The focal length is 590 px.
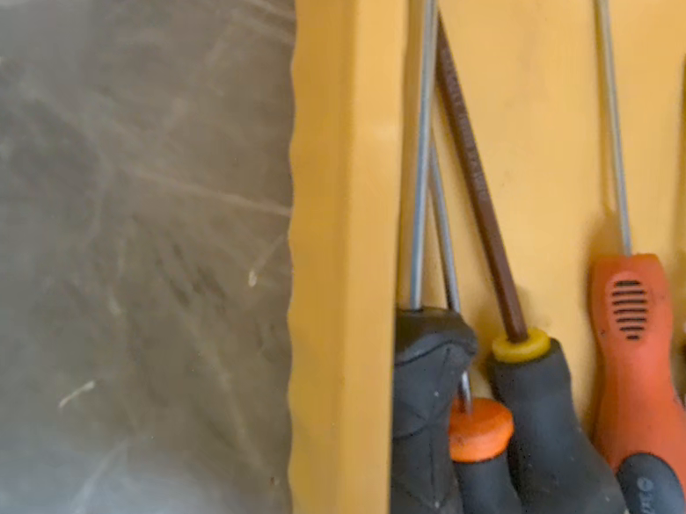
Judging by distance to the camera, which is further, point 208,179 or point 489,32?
point 489,32

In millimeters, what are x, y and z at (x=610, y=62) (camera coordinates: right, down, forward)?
(72, -49, 158)

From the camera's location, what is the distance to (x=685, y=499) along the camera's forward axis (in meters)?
0.149

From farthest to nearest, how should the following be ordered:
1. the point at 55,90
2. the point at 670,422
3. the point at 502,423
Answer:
the point at 670,422, the point at 502,423, the point at 55,90

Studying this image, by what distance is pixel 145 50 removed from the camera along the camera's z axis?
0.114 meters

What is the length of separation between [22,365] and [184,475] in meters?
0.038

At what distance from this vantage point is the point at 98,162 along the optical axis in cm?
11.2

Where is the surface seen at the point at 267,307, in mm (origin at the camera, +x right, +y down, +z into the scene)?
(-16, 10, 129)

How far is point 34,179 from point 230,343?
0.158 ft

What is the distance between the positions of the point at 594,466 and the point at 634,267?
50mm

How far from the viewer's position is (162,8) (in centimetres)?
11.5

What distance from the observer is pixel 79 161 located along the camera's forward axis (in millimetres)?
110

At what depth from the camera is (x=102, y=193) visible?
11.3 cm

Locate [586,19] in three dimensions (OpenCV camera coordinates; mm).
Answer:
(64, -59, 157)

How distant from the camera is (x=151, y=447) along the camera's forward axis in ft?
0.393

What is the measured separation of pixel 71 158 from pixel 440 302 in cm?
8.6

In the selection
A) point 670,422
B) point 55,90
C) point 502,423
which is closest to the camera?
point 55,90

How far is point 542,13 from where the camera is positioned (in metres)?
0.152

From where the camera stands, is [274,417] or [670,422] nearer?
[274,417]

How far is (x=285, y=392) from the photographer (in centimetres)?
13.1

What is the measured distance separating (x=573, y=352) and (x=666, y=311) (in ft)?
0.083

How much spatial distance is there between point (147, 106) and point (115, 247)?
2.6 cm

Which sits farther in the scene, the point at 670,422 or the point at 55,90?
the point at 670,422
